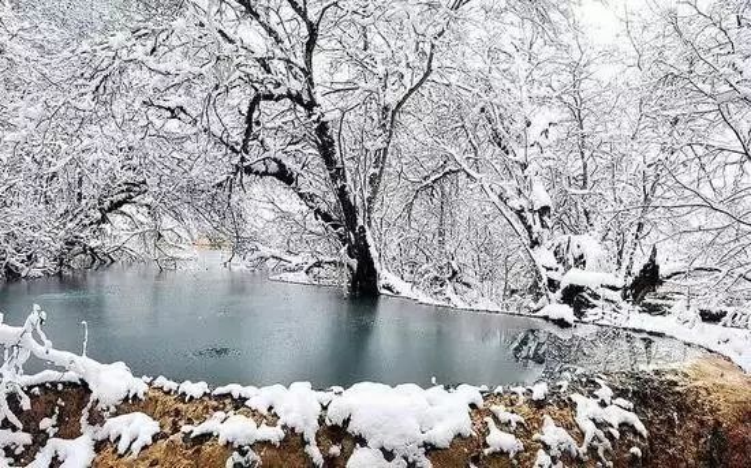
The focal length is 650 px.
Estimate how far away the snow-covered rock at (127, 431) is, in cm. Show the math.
Endpoints: (108, 418), (149, 445)
True span ≈ 22.2 cm
Apparent span = sqrt((149 - 108)^2 + (445 - 418)^2) = 49 px
Depth = focal length * true span / apparent span = 650 * 22.2 / 49 = 294.5 cm
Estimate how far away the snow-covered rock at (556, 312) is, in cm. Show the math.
Endpoints: (537, 310), (577, 319)
True span ≈ 36.5 cm
Apparent span = sqrt((577 - 537)^2 + (319 - 310)^2) = 41 px
Depth = focal length * true span / apparent span = 650 * 36.5 / 41 = 578.7 cm
